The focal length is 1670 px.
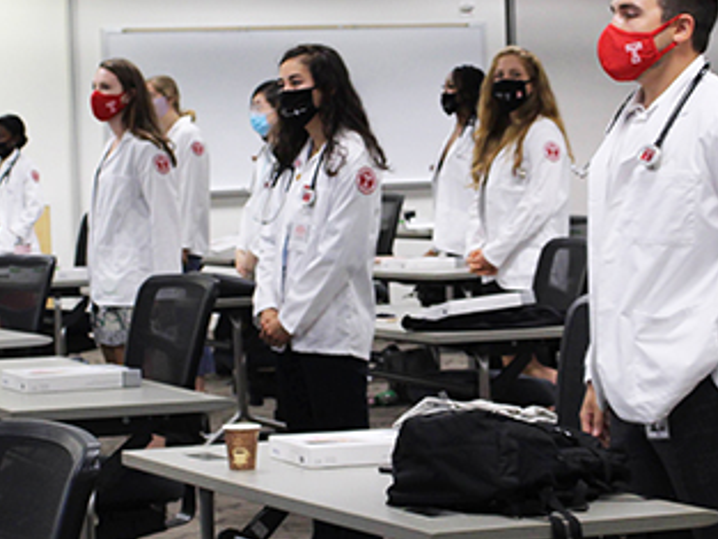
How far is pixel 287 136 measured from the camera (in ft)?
16.0

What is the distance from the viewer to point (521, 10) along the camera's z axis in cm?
1322

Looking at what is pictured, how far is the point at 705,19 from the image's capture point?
3140 mm

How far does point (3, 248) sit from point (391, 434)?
21.5ft

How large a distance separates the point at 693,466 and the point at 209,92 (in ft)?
31.3

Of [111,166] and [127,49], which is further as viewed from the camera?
[127,49]

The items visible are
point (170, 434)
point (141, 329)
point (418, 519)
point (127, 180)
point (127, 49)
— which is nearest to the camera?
point (418, 519)

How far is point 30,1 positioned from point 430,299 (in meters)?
5.13

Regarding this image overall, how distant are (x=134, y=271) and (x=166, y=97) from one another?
7.68 ft

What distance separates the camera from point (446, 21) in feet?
42.0

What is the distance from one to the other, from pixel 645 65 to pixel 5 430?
4.56 feet

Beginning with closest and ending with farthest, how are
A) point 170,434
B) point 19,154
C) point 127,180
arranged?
1. point 170,434
2. point 127,180
3. point 19,154

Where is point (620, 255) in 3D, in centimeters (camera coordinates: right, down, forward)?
(48, -3, 308)

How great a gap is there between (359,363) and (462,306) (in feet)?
2.17

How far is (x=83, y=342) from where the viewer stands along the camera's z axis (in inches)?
331

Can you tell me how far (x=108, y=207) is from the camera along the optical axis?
249 inches

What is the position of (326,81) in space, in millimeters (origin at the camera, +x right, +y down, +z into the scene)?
(-91, -536, 4745)

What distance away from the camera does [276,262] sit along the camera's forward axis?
4836 millimetres

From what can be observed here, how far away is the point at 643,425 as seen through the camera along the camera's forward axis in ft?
10.1

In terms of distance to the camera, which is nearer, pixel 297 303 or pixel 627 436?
pixel 627 436

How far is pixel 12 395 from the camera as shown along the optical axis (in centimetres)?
412

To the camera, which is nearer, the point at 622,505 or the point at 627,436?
the point at 622,505

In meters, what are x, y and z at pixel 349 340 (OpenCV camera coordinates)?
(-0.03, 0.20, 4.65)
